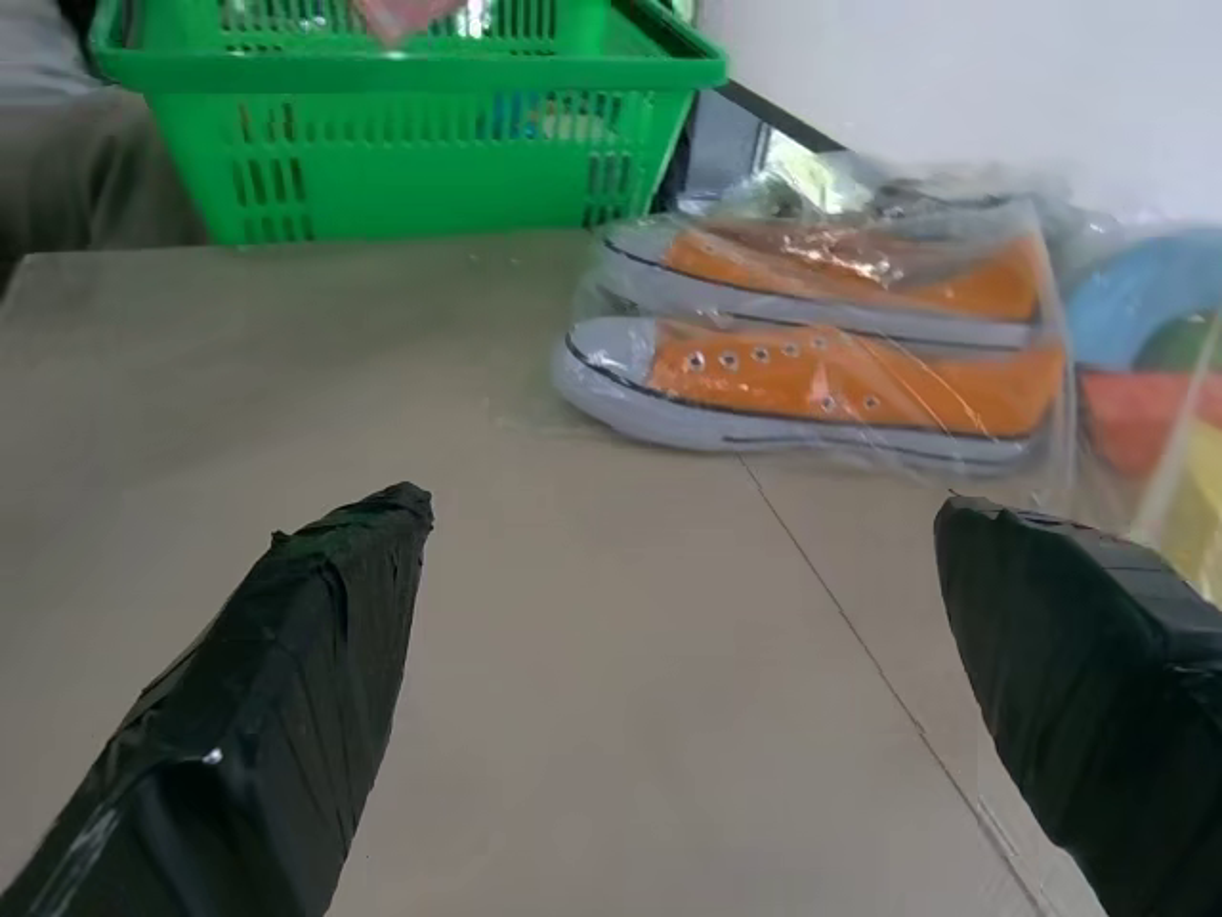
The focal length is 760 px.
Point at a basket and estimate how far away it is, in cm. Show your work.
Position in the image: (340, 106)
Endpoints: (159, 122), (680, 122)
Size in pixels = 680 - 159 = 521 px
Physical size ≈ 32.8 cm
Distance from the camera = focal length · physical size / size in pixels = 760 · 32.8 / 521 = 47.8 cm
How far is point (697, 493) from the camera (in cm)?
37.6
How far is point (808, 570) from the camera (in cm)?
34.7
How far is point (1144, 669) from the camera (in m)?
0.063
